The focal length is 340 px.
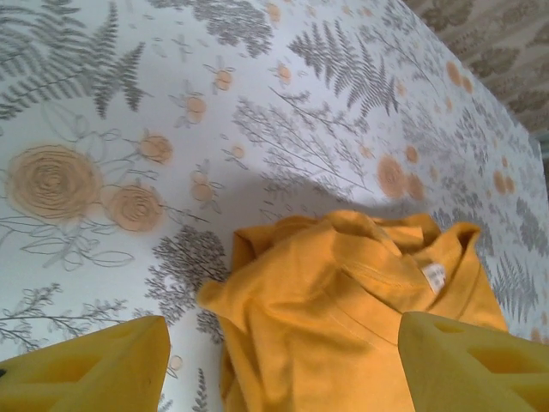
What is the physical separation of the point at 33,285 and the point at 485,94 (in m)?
0.648

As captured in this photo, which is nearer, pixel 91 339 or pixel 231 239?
pixel 91 339

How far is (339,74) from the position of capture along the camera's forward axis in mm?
328

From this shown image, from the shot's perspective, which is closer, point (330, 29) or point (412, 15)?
point (330, 29)

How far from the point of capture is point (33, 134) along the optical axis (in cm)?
16.9

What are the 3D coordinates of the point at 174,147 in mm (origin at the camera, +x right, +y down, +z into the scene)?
(-65, -38, 212)

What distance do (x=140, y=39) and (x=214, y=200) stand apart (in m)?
0.114

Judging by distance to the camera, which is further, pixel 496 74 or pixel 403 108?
pixel 496 74

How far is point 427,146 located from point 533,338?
0.328 m

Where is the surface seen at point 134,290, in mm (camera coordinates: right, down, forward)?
(-78, 46, 182)

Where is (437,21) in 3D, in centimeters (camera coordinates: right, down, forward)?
(23.7, -27.6, 49.1)

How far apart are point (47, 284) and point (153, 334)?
11.0cm

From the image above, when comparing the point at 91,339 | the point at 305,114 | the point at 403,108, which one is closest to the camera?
the point at 91,339

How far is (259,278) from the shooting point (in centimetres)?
16.8

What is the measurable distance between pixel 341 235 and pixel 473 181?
360mm

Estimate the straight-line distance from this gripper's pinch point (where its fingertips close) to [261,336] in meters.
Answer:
0.079

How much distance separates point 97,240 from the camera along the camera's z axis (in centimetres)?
17.6

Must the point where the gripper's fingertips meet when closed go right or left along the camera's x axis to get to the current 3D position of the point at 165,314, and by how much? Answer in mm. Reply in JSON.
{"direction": "left", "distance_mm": 65}

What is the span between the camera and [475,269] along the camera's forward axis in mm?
276

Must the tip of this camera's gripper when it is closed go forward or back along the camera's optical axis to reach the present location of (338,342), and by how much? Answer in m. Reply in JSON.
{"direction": "forward", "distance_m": 0.080}

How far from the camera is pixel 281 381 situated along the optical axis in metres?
0.162

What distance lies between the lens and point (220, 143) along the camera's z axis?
0.233 meters

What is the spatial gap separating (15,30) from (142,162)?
0.091m

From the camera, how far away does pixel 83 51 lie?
0.191m

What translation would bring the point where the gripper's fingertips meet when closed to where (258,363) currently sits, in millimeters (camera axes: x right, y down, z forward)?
(-11, 43, 71)

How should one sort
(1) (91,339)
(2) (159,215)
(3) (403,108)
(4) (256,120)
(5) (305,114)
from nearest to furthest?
(1) (91,339) → (2) (159,215) → (4) (256,120) → (5) (305,114) → (3) (403,108)

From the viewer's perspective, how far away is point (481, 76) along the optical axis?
580 millimetres
